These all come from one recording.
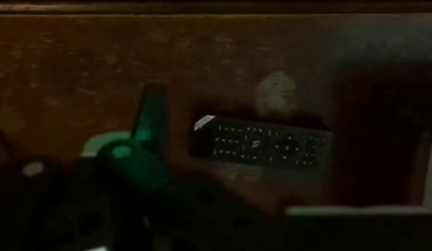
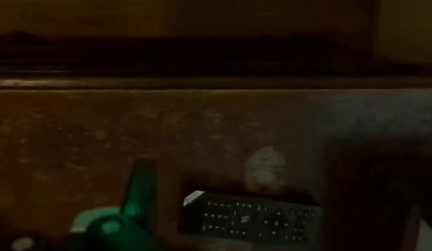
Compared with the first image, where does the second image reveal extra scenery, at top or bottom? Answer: Top
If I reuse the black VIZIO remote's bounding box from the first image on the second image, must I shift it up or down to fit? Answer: Down
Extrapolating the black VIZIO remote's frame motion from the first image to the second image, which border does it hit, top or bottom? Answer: Bottom
